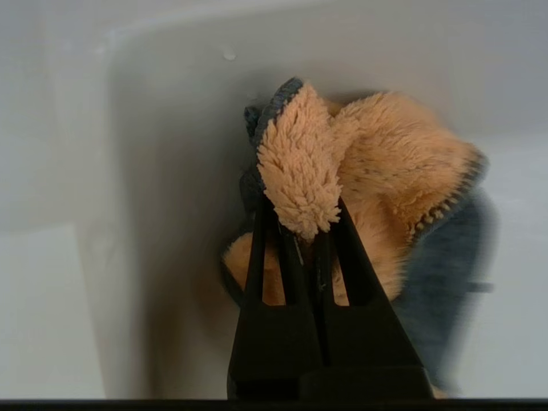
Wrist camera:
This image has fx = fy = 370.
camera to the spot at 213,49 distance pls
Answer:
174 mm
The spot at 547,309 closer than 100 mm to the lens? Yes or no?
Answer:
no
Estimate the distance from the camera to the spot at 523,256.
Answer:
220 mm
